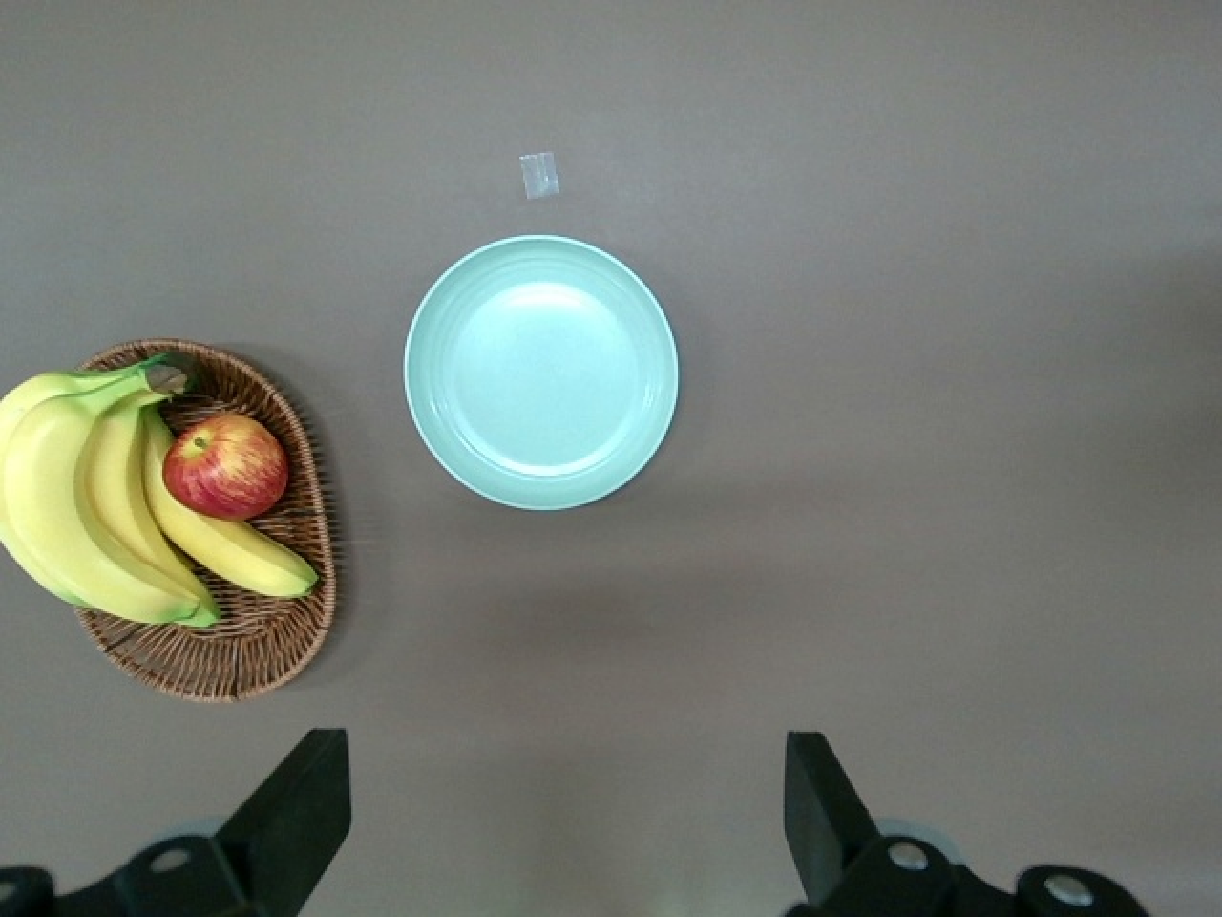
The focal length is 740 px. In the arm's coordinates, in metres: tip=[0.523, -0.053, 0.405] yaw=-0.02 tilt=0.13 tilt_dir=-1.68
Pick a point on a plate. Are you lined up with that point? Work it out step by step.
Plate: at (541, 362)
Where the gripper would land: (609, 434)
Error right in the picture: about -0.050 m
Error up in the picture: about 0.055 m
Picture right, in the arm's axes = (cos(yaw), sin(yaw)) = (cos(-0.02), sin(-0.02)) = (1.000, -0.020)
Picture up, in the arm's axes = (-sin(yaw), cos(yaw)) = (0.020, 1.000)
Move = error right * picture right + error up * picture up = -0.050 * (1.000, -0.020) + 0.055 * (0.020, 1.000) = (-0.049, 0.056) m
Goal = tip + move = (0.523, -0.053) + (-0.049, 0.056) = (0.474, 0.003) m
Length of the move = sqrt((-0.049)^2 + 0.056^2) = 0.074 m
Lined up (within 0.02 m)? 0.074 >= 0.02, so no
